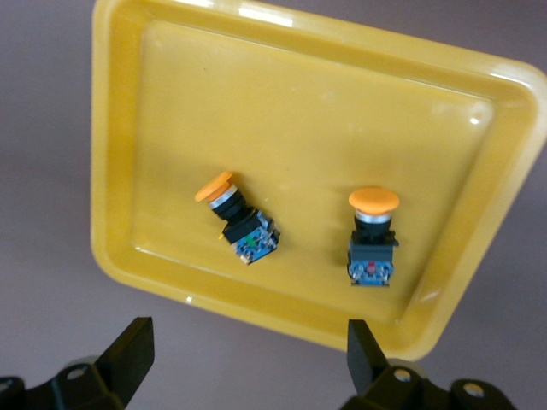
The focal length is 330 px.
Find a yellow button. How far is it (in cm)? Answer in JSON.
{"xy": [373, 201], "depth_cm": 26.0}
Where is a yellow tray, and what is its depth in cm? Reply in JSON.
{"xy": [318, 107], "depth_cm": 26.4}
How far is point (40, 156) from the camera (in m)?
0.325
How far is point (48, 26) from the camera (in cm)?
27.9
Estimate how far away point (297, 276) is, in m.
0.325
